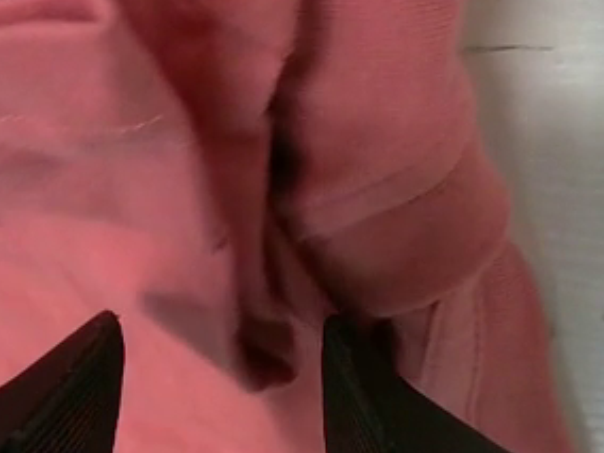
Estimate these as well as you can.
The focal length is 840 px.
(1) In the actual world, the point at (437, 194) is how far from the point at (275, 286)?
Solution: 3.4 centimeters.
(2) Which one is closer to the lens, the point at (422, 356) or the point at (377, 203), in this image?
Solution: The point at (377, 203).
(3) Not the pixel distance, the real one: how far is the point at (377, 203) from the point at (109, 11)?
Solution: 4.6 centimeters.
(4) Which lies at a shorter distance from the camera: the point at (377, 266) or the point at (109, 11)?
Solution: The point at (109, 11).
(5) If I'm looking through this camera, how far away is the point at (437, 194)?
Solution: 12.1 centimeters.
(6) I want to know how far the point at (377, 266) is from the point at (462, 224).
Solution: 1.5 centimeters.
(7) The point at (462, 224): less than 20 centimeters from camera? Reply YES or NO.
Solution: YES.
